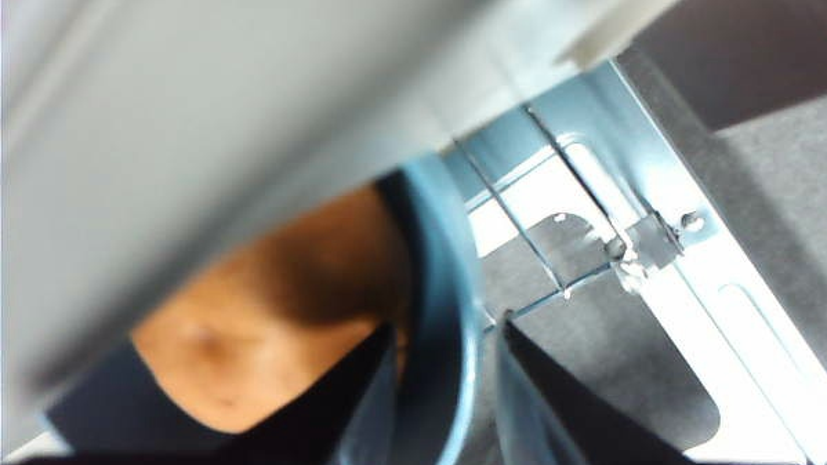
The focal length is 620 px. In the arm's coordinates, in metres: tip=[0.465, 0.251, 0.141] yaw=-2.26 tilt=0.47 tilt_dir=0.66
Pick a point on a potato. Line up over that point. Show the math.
Potato: at (263, 313)
Going straight down, the gripper lands at: (452, 336)
Gap right in the image ≈ -0.037 m
Gap up in the image ≈ 0.004 m
Image right, in the arm's axes = (cos(yaw), sin(yaw)) = (cos(-2.26), sin(-2.26)) = (-0.636, -0.772)
Image up, in the arm's axes = (-sin(yaw), cos(yaw)) = (0.772, -0.636)
Move = gap right · image right + gap up · image up = -0.037 · (-0.636, -0.772) + 0.004 · (0.772, -0.636) = (0.027, 0.026) m
New position = tip + move = (0.465, 0.251) + (0.027, 0.026) = (0.492, 0.277) m
Distance to move = √(0.027² + 0.026²) = 0.037 m
Lined up before moving (within 0.02 m)? 0.037 ≥ 0.02, so no
